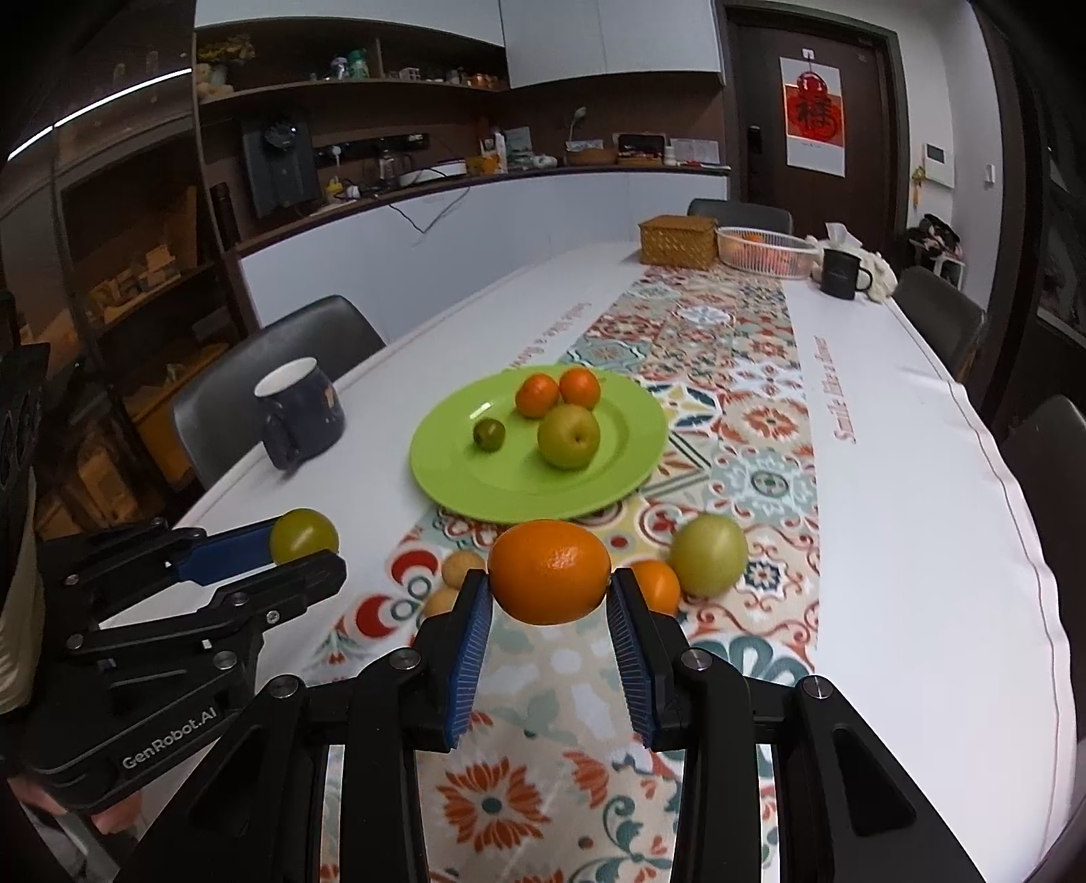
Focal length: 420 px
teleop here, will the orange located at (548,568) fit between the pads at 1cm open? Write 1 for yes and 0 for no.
0

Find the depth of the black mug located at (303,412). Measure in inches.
It's roughly 14.4in from the lens.

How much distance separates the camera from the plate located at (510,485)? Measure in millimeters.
The plate located at (510,485) sits about 325mm away.

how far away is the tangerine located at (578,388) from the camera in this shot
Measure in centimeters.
The camera is 37.3cm from the tangerine located at (578,388).

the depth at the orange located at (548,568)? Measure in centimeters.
It's 10.8cm away.

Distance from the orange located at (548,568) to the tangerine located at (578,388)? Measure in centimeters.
Roughly 28.3cm in a straight line.

